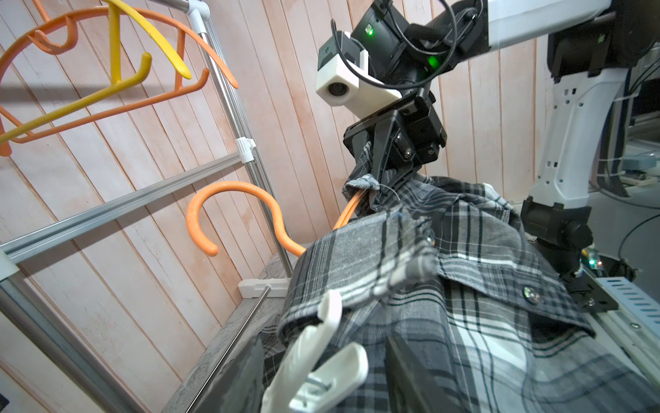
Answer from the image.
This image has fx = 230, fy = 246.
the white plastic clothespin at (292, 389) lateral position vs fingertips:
12 millimeters left
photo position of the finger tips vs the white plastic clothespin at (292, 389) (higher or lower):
higher
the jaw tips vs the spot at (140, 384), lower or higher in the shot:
higher
